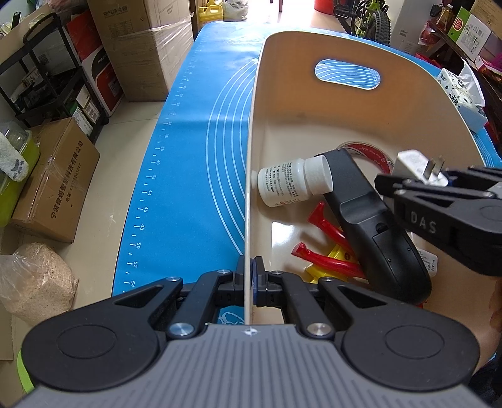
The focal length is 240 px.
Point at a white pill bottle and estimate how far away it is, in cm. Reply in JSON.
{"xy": [291, 182], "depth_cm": 19.1}
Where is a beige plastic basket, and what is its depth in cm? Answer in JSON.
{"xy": [302, 115], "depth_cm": 27.2}
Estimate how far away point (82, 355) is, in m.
0.039
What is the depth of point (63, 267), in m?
0.571
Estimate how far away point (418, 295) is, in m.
0.134
